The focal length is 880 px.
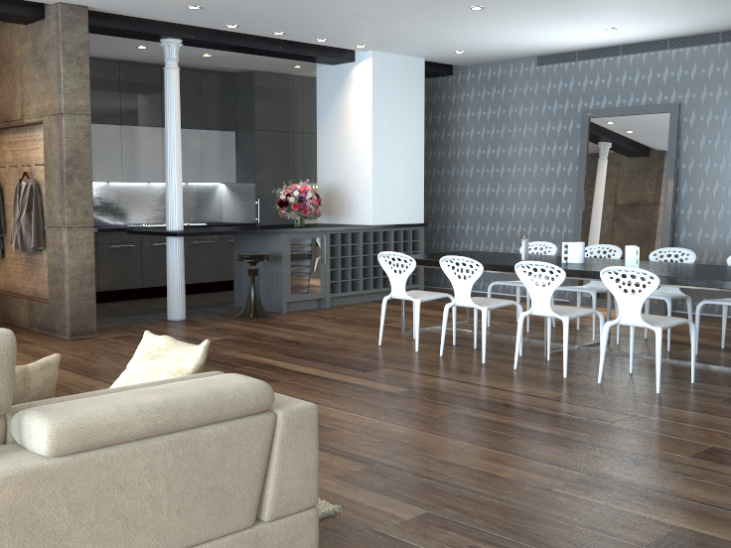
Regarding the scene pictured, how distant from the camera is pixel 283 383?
6137 millimetres

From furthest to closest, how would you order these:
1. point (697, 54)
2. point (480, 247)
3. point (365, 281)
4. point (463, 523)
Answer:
point (480, 247) > point (365, 281) > point (697, 54) > point (463, 523)

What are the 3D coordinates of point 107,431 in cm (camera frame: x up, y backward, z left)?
(-45, -253, 74)

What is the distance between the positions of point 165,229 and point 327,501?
20.2ft

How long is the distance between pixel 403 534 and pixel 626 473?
133 centimetres

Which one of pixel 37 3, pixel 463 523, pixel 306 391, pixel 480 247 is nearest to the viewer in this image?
pixel 463 523

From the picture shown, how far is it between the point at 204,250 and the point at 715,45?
657cm

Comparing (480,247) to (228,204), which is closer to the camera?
(480,247)

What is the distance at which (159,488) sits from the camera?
8.74 feet

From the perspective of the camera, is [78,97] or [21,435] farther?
[78,97]

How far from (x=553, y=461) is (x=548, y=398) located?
4.44ft

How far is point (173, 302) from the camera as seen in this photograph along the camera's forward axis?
9.17m

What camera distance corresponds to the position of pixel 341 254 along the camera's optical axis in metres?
10.5

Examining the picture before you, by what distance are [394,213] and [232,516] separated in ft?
26.6

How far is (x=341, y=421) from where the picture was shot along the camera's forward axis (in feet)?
16.8

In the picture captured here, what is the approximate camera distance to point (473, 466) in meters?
4.30

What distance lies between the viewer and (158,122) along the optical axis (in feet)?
37.5

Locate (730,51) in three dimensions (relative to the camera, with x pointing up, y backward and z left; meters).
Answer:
(2.31, -9.20, -3.78)

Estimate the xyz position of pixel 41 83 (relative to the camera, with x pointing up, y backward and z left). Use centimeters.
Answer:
(174, -799, 297)

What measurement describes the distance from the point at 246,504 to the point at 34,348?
17.1ft

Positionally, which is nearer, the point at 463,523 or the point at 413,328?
the point at 463,523

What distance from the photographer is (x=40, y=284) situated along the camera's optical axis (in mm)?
8515

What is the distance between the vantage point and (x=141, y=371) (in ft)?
11.1
